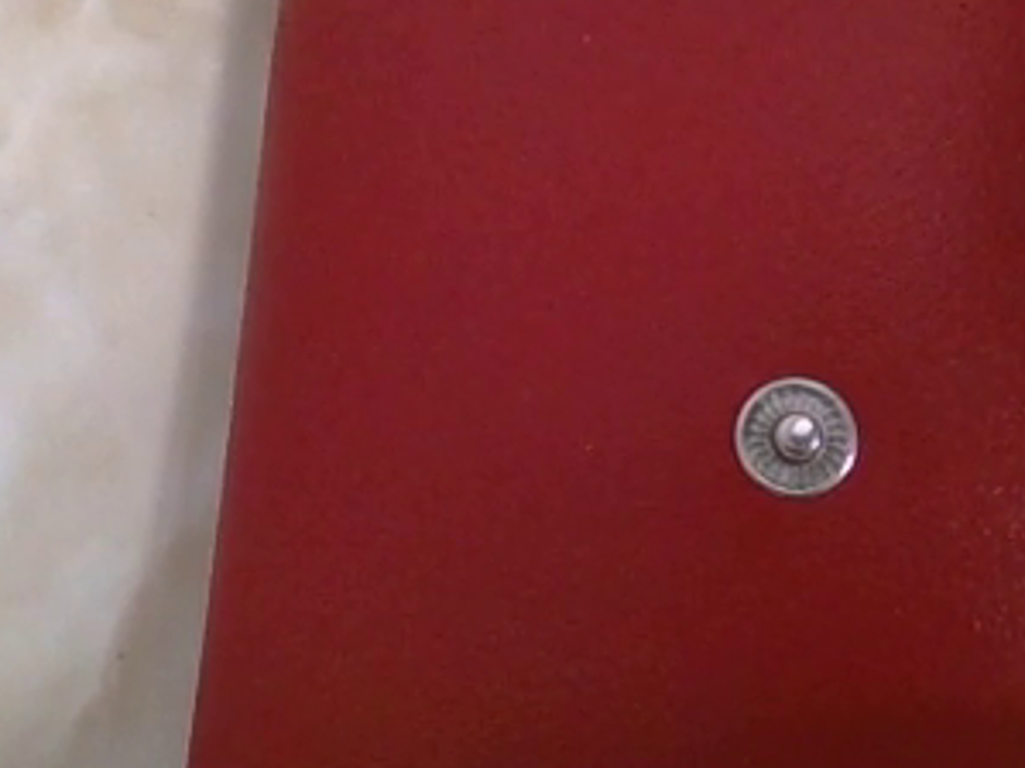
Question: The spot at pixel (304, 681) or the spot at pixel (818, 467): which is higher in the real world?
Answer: The spot at pixel (818, 467).

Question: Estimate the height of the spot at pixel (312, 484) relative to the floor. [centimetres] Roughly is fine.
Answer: ~2 centimeters.

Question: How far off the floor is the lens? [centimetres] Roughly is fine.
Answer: ~13 centimeters.

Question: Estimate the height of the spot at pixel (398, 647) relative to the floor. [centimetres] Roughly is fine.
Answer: ~2 centimeters.

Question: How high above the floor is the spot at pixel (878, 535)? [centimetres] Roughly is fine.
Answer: ~4 centimeters.

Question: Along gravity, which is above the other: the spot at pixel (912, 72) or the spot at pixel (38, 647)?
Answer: The spot at pixel (912, 72).

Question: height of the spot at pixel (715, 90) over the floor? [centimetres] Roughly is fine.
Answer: ~4 centimeters.

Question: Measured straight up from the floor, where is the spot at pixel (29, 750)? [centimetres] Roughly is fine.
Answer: ~0 centimeters.

